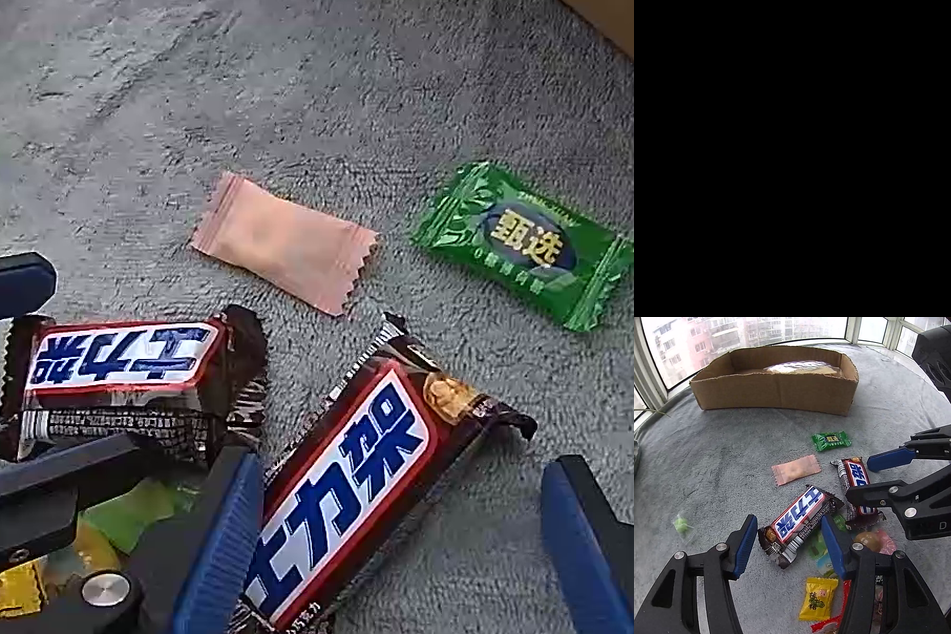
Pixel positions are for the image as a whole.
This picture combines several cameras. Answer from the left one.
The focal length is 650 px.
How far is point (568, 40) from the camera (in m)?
0.159
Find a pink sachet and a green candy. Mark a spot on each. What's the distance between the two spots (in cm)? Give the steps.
Pink sachet: at (282, 243), depth: about 15.6 cm
Green candy: at (524, 243), depth: about 13.8 cm
Offset across the image: about 5.5 cm
Depth offset = 15.6 - 13.8 = 1.8 cm
Distance = sqrt(offset across the image^2 + depth offset^2) = sqrt(5.5^2 + 1.8^2) = 5.8 cm
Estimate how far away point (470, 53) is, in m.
0.165
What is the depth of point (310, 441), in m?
0.121
